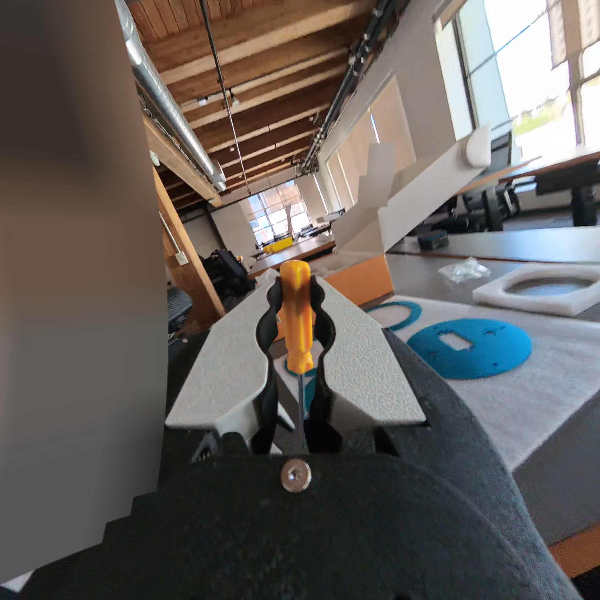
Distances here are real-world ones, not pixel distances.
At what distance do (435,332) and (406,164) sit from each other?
5648 millimetres

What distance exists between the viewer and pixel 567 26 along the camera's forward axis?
7.912 feet

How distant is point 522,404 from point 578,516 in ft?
0.253

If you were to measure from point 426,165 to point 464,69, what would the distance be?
4.371 meters

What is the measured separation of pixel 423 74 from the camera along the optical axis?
146.93 inches

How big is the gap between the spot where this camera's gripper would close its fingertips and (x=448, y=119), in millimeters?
4864

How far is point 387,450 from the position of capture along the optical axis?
0.060 metres

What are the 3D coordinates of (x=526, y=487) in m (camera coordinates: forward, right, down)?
(0.150, 0.135, 0.112)

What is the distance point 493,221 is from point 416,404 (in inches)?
89.28

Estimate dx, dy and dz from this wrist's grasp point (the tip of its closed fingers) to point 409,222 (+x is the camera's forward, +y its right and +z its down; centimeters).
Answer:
(36.7, 22.7, -14.7)

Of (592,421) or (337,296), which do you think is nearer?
(337,296)

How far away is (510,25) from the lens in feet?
9.303

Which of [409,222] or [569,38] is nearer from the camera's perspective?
[409,222]

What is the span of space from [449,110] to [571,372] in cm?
475.2

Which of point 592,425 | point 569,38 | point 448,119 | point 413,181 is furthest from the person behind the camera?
point 448,119

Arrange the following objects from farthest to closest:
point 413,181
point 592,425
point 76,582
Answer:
point 413,181, point 592,425, point 76,582

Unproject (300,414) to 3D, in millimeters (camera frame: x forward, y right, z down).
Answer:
(234, 0, 106)

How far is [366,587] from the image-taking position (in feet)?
0.124

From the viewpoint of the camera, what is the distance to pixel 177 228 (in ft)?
8.554

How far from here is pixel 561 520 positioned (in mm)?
132

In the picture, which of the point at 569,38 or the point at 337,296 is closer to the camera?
the point at 337,296

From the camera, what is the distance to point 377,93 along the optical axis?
491.1 centimetres

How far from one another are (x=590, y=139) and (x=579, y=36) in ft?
3.066

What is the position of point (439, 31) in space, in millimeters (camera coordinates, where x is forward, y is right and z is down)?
(3339, 1851, -3563)

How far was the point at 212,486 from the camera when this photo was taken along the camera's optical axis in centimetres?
4.9

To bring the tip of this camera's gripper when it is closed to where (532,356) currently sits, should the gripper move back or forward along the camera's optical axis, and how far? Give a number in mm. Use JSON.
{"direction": "forward", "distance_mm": 82}

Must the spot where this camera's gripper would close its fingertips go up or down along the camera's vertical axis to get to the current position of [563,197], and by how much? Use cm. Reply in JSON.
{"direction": "up", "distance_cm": 113.1}
